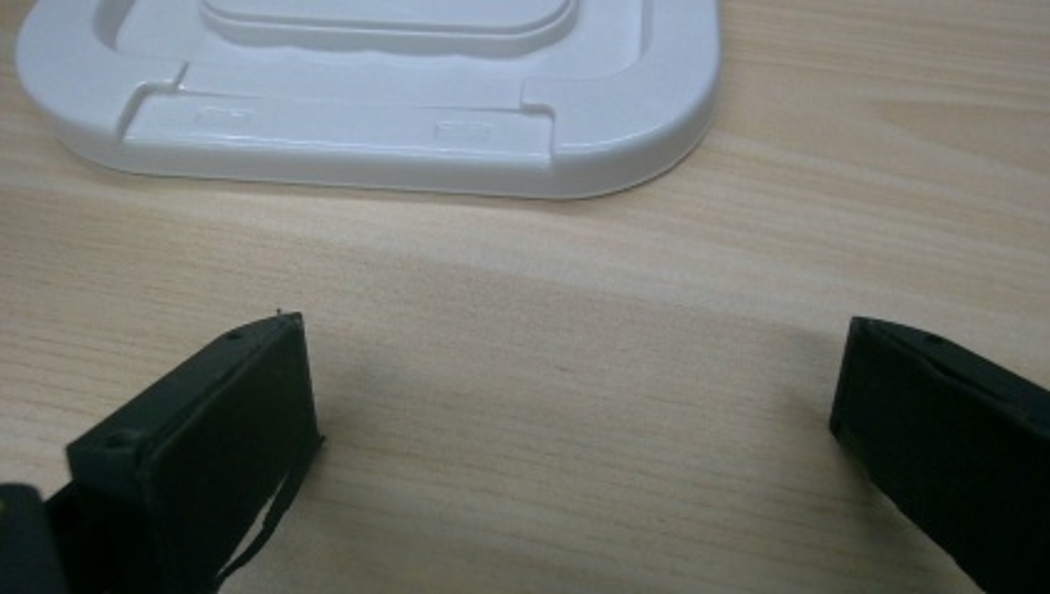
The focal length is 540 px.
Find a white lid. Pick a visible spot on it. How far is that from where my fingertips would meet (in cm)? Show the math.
Where the fingertips would meet: pixel (566, 327), depth ≈ 11.2 cm
White lid: pixel (372, 85), depth ≈ 12.8 cm
Ahead = object depth - fingertip depth = 12.8 - 11.2 = 1.6 cm
Right of the fingertips ≈ -4.5 cm
Down from the fingertips ≈ -5.7 cm
Straight-line distance = √(ahead² + right² + down²) = √(1.6² + (-4.5)² + (-5.7)²) = 7.4 cm
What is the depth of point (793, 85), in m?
0.137
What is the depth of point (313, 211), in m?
0.119
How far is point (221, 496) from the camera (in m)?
0.061
